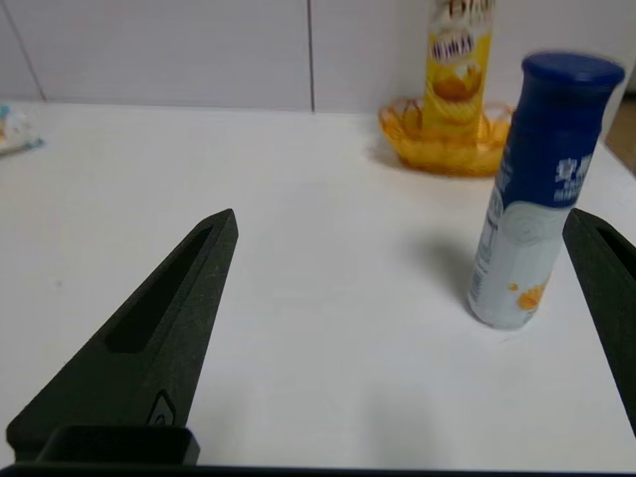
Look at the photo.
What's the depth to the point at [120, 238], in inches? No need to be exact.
16
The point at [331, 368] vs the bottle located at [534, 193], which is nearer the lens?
bottle located at [534, 193]
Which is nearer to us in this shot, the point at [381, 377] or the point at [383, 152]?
point at [381, 377]
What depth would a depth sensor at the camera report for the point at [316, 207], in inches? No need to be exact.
17
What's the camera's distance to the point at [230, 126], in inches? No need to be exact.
24
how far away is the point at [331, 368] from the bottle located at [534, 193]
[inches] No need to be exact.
6
